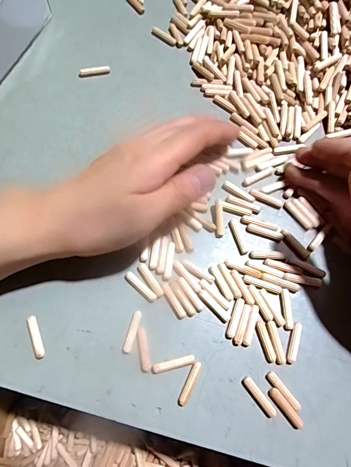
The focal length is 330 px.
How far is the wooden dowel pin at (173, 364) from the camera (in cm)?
23.0
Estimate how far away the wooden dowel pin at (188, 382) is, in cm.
22.6
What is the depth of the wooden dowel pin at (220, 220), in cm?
26.5
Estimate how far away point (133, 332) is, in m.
0.23
